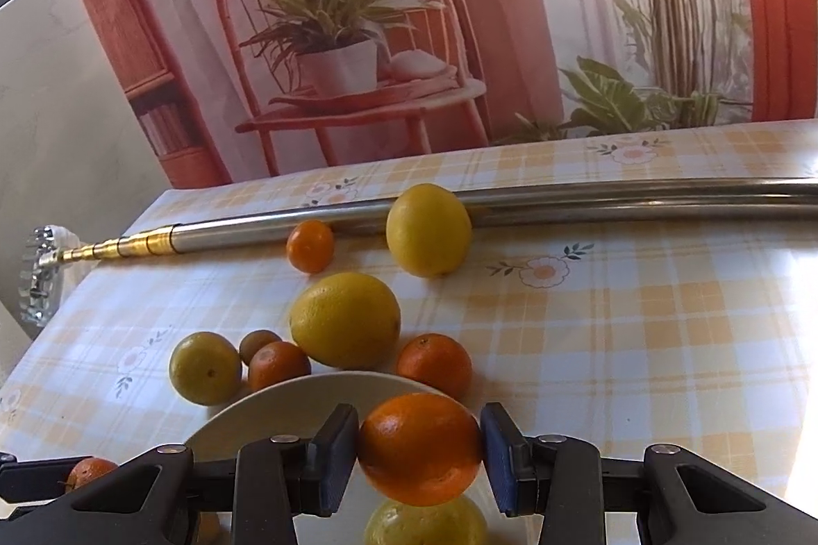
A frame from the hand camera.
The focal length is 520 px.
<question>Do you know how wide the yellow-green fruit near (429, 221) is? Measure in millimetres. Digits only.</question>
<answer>55</answer>
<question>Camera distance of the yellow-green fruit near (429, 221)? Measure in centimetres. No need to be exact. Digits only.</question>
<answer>31</answer>
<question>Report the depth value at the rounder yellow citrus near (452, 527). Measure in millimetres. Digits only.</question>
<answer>169</answer>
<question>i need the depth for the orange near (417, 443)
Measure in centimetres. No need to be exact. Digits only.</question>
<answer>12</answer>
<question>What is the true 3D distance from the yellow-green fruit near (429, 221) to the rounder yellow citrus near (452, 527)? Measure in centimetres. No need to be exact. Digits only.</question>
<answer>19</answer>
